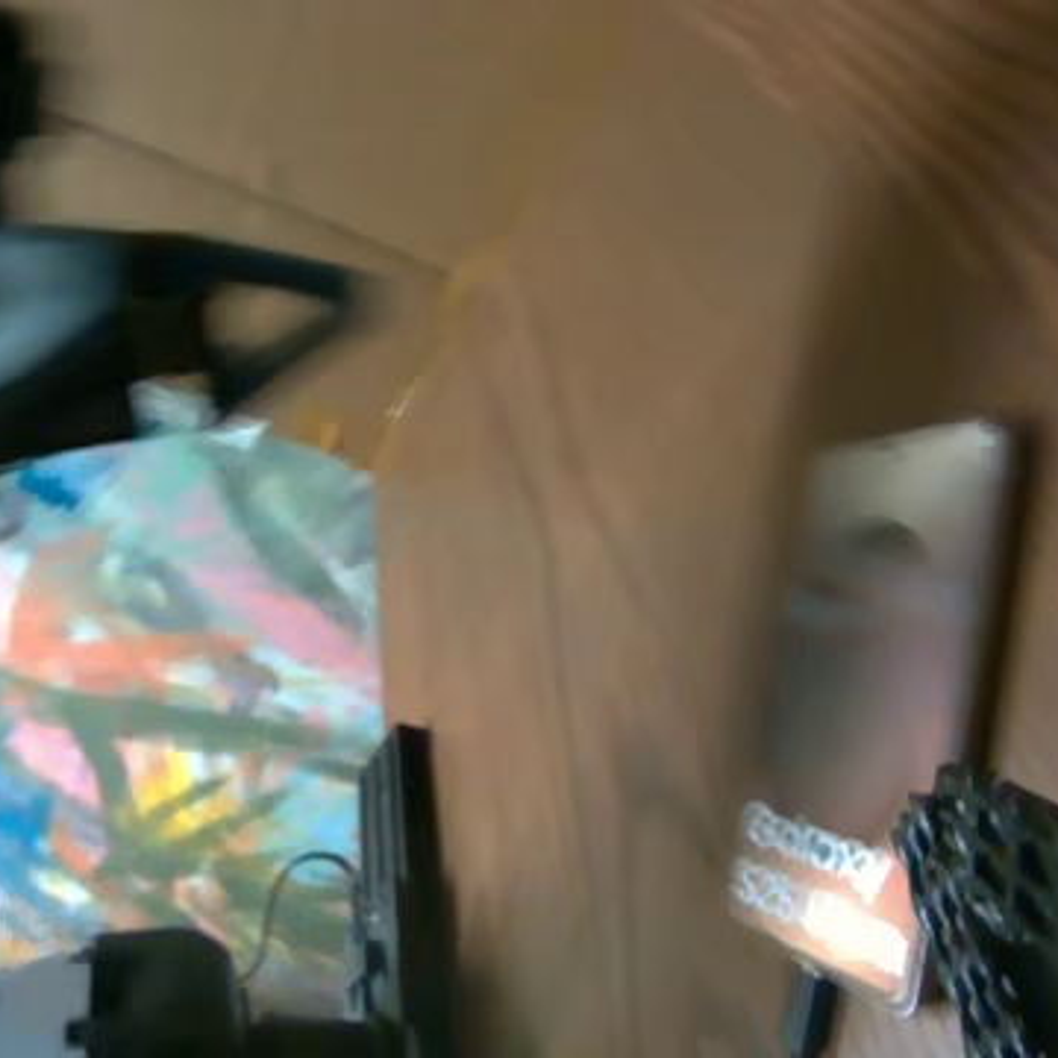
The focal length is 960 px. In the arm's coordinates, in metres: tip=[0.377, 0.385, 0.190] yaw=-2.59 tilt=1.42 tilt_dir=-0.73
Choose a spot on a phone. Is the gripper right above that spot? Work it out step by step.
Phone: at (900, 559)
Going straight down, the gripper lands: right of the image
Error right in the image ≈ -0.030 m
Error up in the image ≈ 0.159 m
Image right, in the arm's axes = (cos(yaw), sin(yaw)) = (cos(-2.59), sin(-2.59)) = (-0.852, -0.524)
Image up, in the arm's axes = (-sin(yaw), cos(yaw)) = (0.524, -0.852)
Move = error right · image right + error up · image up = -0.030 · (-0.852, -0.524) + 0.159 · (0.524, -0.852) = (0.109, -0.120) m
New position = tip + move = (0.377, 0.385) + (0.109, -0.120) = (0.486, 0.265) m
Length of the move = √(0.109² + (-0.120)²) = 0.162 m
Lined up (within 0.02 m)? 0.162 ≥ 0.02, so no
